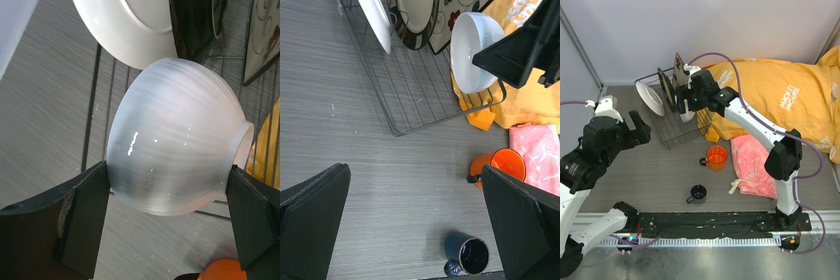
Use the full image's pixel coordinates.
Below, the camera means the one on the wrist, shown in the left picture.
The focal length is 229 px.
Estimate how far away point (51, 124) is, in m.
0.44
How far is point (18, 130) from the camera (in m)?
0.46
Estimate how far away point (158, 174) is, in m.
0.12
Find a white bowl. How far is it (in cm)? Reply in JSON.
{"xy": [172, 145], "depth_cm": 12.0}
